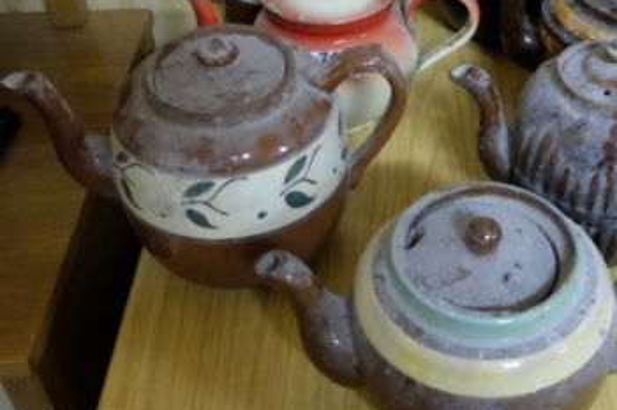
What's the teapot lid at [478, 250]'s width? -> roughly 3.6 in
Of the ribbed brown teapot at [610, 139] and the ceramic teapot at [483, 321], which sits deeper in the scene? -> the ribbed brown teapot
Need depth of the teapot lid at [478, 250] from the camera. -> roughly 26.4 in
